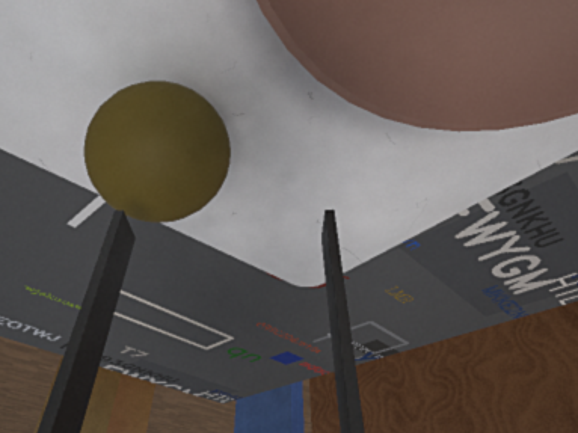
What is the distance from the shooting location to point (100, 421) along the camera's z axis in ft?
3.269

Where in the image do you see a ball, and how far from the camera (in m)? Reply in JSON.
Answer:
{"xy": [157, 151], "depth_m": 0.132}

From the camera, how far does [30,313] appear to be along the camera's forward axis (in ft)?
1.106

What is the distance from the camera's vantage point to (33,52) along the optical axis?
0.152 m

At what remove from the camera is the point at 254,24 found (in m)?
0.146

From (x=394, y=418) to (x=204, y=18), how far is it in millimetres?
584

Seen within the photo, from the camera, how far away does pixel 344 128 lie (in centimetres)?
18.8

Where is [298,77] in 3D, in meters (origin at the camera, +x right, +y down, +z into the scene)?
(0.003, -0.060, 0.165)

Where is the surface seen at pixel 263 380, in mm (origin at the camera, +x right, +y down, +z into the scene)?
(-31, 179, 471)

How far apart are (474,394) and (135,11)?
563mm

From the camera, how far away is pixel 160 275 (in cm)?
29.3

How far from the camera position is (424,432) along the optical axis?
55.2cm

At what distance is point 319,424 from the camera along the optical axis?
25.89 inches
